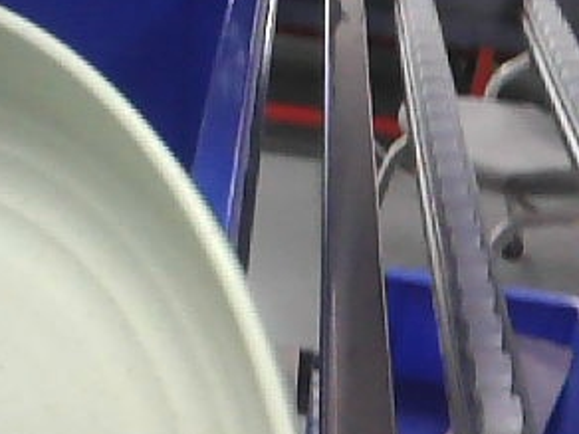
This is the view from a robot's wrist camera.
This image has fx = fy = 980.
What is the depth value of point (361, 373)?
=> 47.5 centimeters
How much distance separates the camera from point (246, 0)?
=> 59.9 centimeters
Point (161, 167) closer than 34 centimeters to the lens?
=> yes
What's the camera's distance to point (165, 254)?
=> 16.0 centimeters
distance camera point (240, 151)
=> 43.2 centimeters
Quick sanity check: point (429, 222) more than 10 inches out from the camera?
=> yes
